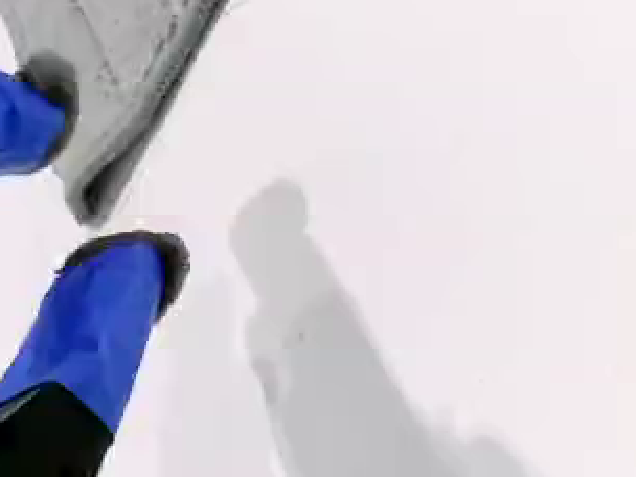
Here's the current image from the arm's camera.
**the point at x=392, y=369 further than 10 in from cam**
No.

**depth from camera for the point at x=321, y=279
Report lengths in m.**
0.138 m.

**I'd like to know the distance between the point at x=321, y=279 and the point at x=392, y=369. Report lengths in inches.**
0.7 in.

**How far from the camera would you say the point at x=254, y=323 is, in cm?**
14.9 cm.

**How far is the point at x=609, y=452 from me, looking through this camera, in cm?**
10.4 cm.

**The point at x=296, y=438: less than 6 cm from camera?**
No.

